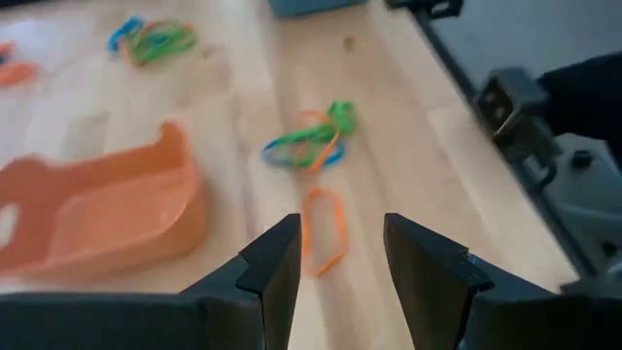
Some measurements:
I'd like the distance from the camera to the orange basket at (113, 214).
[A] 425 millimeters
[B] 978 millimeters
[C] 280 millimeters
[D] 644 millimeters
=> [C]
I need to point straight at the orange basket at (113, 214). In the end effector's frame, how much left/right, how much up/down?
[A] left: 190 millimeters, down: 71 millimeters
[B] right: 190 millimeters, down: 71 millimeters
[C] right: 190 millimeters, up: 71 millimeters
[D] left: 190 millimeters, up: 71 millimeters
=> [A]
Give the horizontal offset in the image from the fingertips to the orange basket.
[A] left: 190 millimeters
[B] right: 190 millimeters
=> [A]
